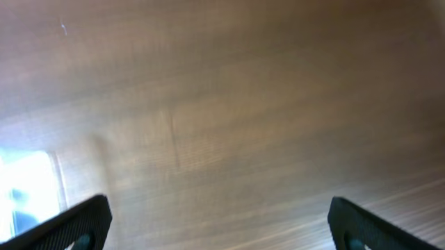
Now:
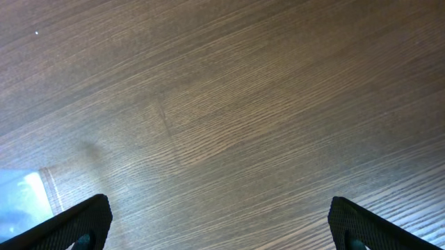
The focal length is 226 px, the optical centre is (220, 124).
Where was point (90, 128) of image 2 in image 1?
[102, 122]
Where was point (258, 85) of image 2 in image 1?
[256, 109]
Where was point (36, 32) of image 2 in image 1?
[63, 27]
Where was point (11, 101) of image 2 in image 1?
[29, 85]
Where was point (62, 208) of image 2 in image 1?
[65, 191]
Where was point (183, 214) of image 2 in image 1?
[176, 210]
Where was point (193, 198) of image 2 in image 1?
[187, 198]
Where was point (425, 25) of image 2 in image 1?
[393, 84]
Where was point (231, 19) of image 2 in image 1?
[242, 49]
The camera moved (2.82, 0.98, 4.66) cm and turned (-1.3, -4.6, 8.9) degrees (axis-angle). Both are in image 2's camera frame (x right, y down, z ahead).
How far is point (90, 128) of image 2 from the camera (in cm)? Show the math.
In image 1: (102, 122)
Lens distortion: small
With the camera's turn undone = (102, 122) rotated by (1.3, 4.6, -8.9) degrees = (125, 133)
Disparity in x = 125 - 90 = 35 px
Pixels from centre = 125 - 220 = -95 px
Depth = (focal length · move right - pixels from centre · move ahead) / disparity = (226 · 2.82 - (-95) · 4.66) / 35 = (637.32 - (-442.7)) / 35 = 1080.02 / 35 = 30.9 cm
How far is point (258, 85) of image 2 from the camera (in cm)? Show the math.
In image 1: (256, 109)
Lens distortion: small
With the camera's turn undone = (256, 109) rotated by (1.3, 4.6, -8.9) degrees = (272, 97)
Disparity in x = 272 - 258 = 14 px
Pixels from centre = 272 - 220 = 52 px
Depth = (focal length · move right - pixels from centre · move ahead) / disparity = (226 · 2.82 - 52 · 4.66) / 14 = (637.32 - 242.32) / 14 = 395 / 14 = 28.2 cm
